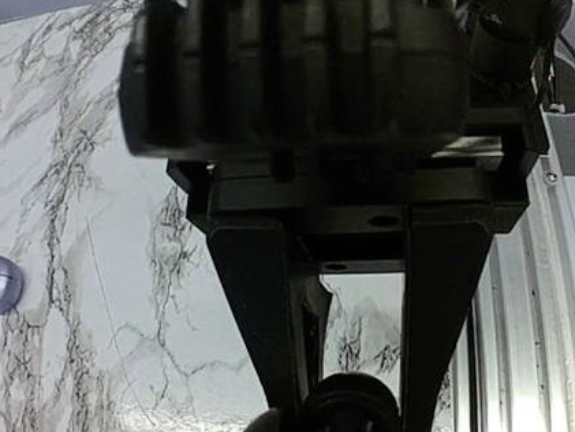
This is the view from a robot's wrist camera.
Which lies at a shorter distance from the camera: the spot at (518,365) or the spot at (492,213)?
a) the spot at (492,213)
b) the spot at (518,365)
a)
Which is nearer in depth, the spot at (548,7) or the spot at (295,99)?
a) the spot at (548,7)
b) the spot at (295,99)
b)
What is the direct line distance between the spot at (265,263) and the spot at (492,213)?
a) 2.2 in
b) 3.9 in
a)
